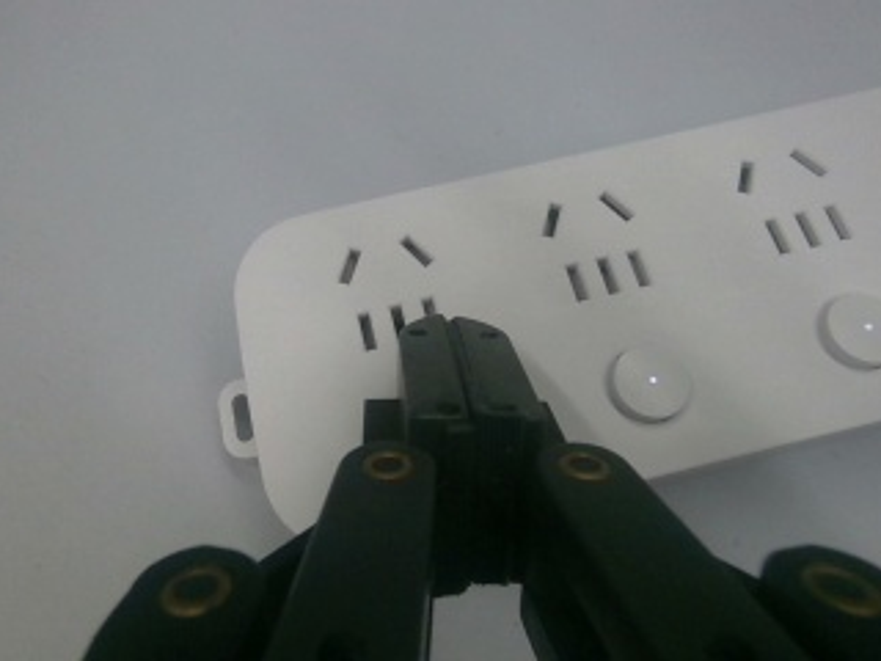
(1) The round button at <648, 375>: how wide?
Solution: Just about 0.014 metres.
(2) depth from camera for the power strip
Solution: It's 0.115 metres away.
